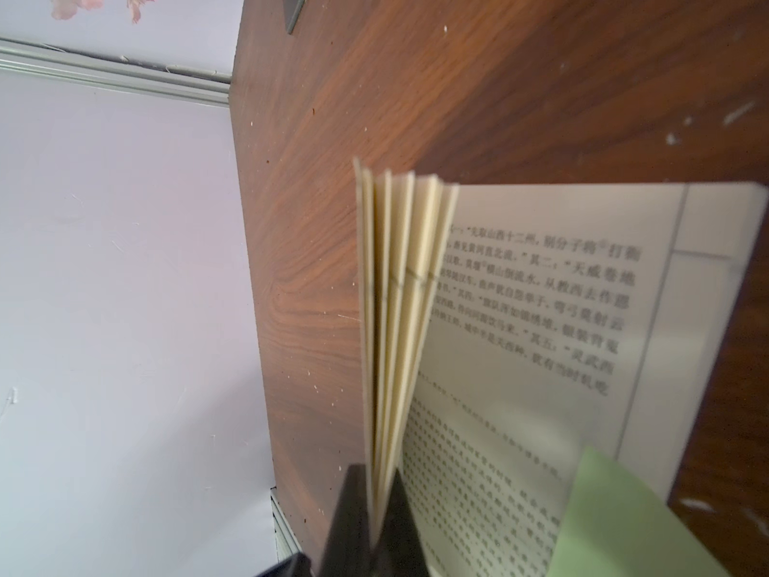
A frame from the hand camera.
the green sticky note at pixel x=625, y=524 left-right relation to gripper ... Right.
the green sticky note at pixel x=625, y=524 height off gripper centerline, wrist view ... 1.1 cm down.
